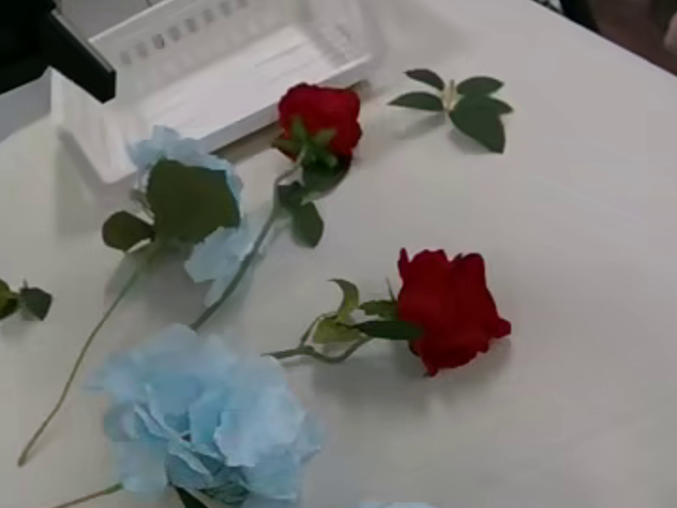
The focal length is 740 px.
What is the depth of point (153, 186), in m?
0.609
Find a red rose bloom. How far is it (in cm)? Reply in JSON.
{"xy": [453, 312], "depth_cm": 47.1}
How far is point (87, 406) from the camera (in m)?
0.621
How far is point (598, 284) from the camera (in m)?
0.508
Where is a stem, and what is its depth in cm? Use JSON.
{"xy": [89, 497], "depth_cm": 54.6}
